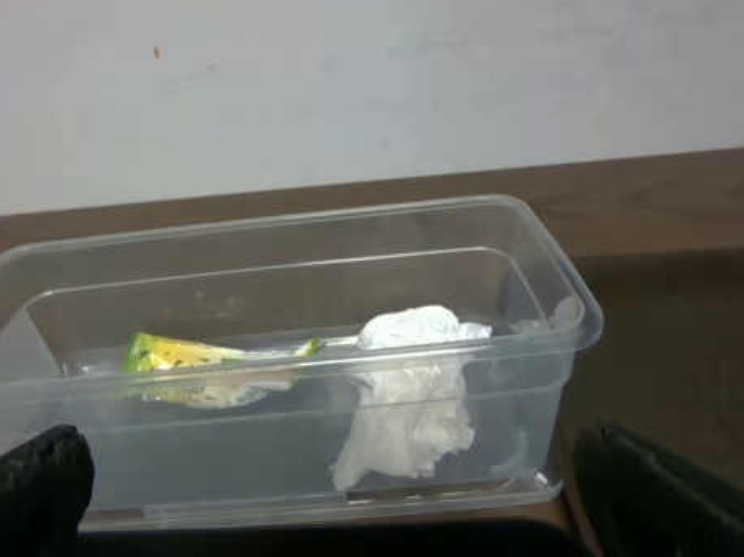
How far does the camera sit from the white tissue located at column 407, row 434 in mm? Number only. -> 244
For the white tissue located at column 407, row 434, what's the left/right correction for the gripper in mm? Number only. Use signs: + is right. -> 36
